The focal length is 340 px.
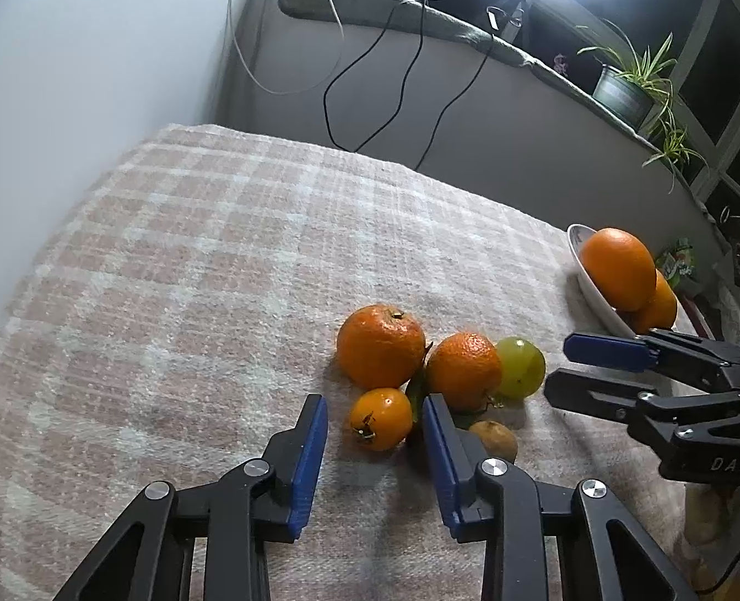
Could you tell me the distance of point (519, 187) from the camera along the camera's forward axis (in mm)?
631

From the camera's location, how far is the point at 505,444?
0.402ft

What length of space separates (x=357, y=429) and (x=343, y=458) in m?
0.02

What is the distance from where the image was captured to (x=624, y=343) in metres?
0.15

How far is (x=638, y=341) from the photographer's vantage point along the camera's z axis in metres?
0.15

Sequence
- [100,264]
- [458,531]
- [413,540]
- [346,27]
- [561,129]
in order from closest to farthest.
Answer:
[458,531], [413,540], [100,264], [346,27], [561,129]

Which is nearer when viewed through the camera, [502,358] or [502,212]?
[502,358]

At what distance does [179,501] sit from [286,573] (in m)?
0.05

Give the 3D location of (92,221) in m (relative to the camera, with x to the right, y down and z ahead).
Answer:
(-0.178, -0.053, 0.159)

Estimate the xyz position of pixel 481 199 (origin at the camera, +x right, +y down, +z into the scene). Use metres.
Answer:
(0.120, -0.111, 0.343)

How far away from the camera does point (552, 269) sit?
29.2 cm

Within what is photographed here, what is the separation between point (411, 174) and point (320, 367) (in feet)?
0.79

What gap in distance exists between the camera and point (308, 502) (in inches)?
3.06

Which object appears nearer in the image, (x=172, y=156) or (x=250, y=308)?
(x=250, y=308)

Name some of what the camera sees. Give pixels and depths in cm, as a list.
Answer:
- small orange fruit (380, 419): 11.9 cm

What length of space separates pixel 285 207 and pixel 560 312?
228 millimetres

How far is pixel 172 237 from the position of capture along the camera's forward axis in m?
0.17

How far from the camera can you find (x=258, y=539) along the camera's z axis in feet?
0.20
